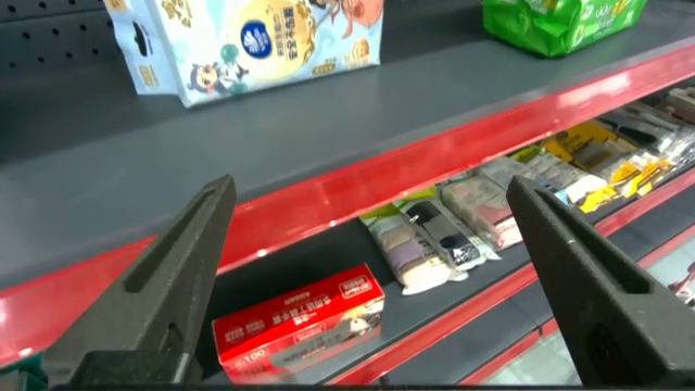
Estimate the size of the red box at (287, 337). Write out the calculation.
Physical size ≈ 24.1 cm
Edge pixels: (220, 363), (382, 302)
Size in the image = √((382 − 220)² + (363 − 302)²) = 173 px
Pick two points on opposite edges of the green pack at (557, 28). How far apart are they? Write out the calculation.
Physical size ≈ 18.4 cm
Edge pixels: (485, 28), (623, 28)
Size in the image = 623 − 485 = 138 px
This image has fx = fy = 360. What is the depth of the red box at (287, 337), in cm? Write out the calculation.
Distance = focal length × physical size ÷ size in the image = 360 × 24.1 ÷ 173 = 50.2 cm
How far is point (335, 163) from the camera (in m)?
0.265
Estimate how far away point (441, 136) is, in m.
0.298
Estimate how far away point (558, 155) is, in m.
0.921
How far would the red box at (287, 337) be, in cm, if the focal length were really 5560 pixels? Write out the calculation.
Distance = focal length × physical size ÷ size in the image = 5560 × 24.1 ÷ 173 = 774.5 cm
